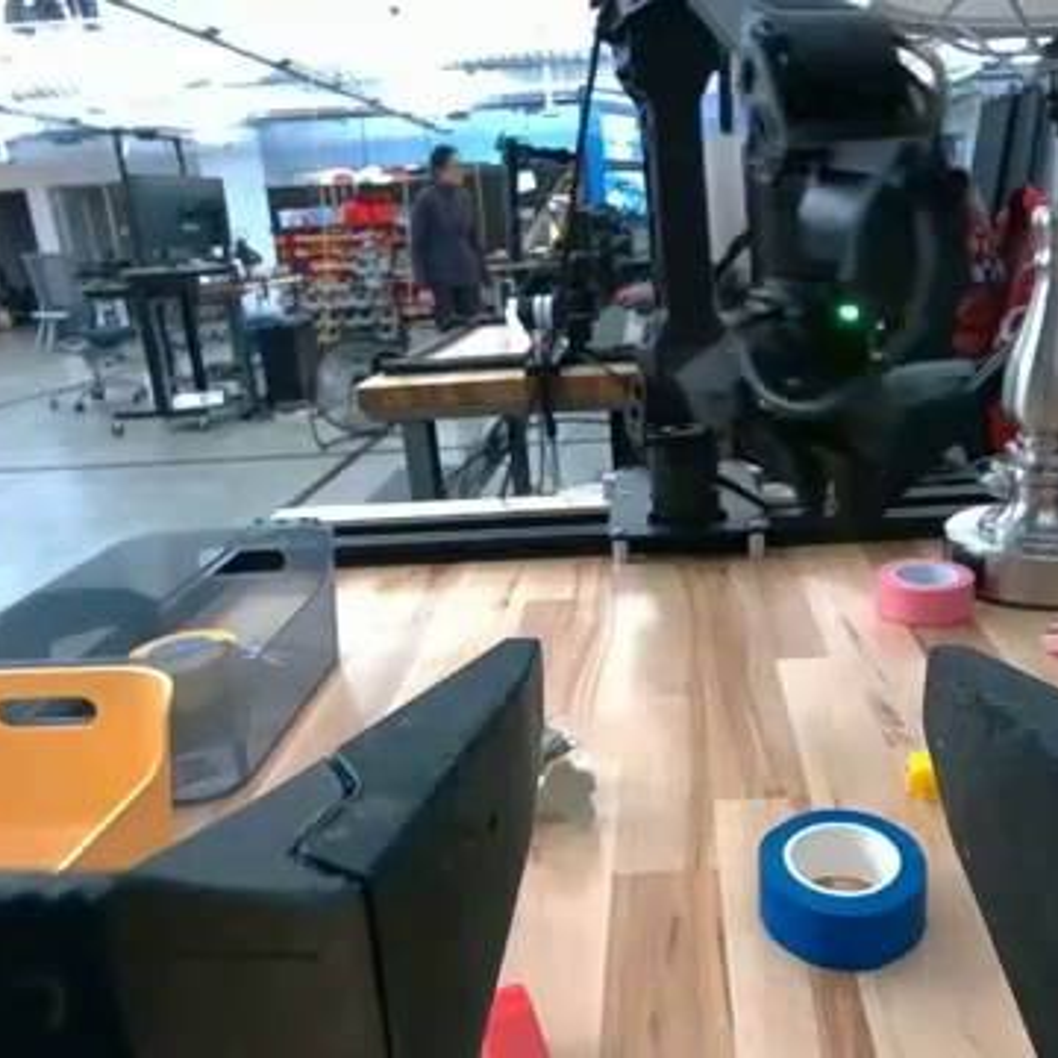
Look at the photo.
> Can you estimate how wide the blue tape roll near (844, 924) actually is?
about 63 millimetres
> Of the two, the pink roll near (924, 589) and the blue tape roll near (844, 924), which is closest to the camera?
the blue tape roll
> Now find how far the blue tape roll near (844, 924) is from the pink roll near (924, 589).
about 332 millimetres
